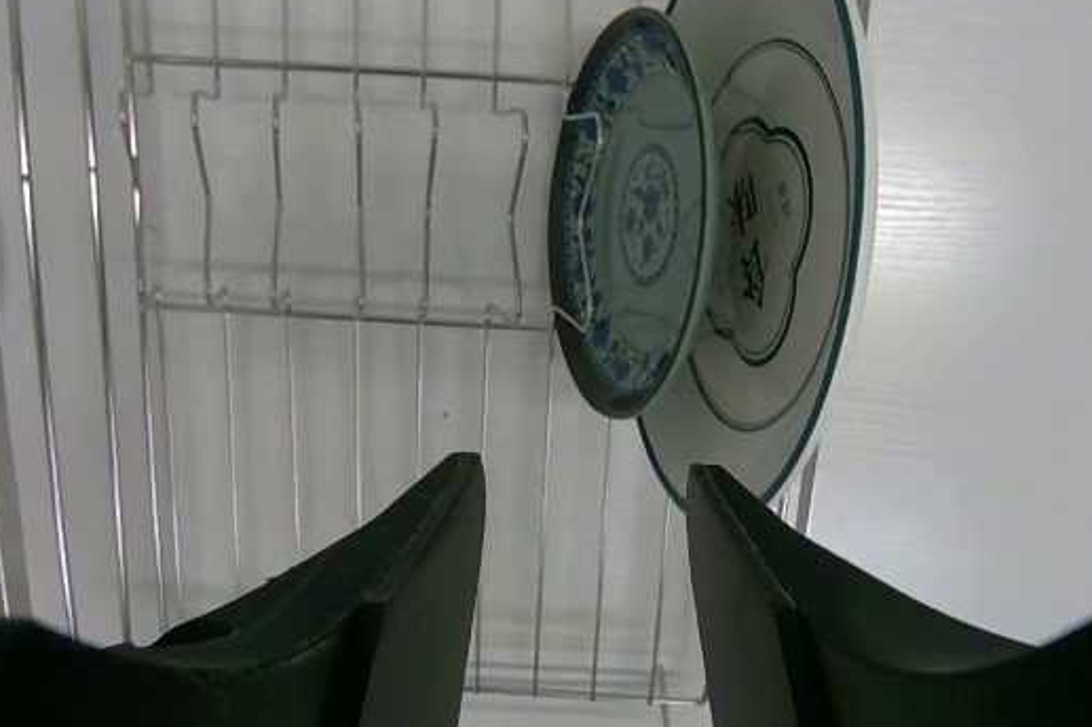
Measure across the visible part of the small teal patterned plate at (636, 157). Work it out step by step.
Actual span: about 14.6 cm
Edge pixels: (634, 9), (634, 415)
Apparent span = 415 - 9 = 406 px
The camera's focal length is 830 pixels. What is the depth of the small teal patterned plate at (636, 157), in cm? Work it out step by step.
Distance from the camera = focal length * actual span / apparent span = 830 * 14.6 / 406 = 29.8 cm
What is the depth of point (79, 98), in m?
0.381
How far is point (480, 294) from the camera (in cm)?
40.2
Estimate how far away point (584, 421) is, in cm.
41.7
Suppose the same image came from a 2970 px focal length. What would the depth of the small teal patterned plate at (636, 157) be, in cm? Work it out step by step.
Distance from the camera = focal length * actual span / apparent span = 2970 * 14.6 / 406 = 106.8 cm
